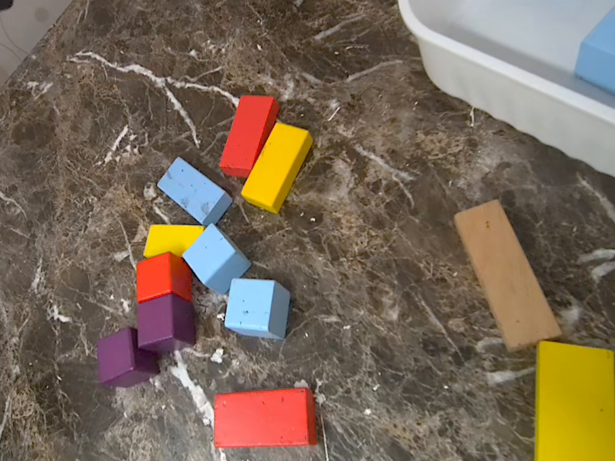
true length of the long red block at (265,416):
0.06 m.
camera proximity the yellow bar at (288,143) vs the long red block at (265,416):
The long red block.
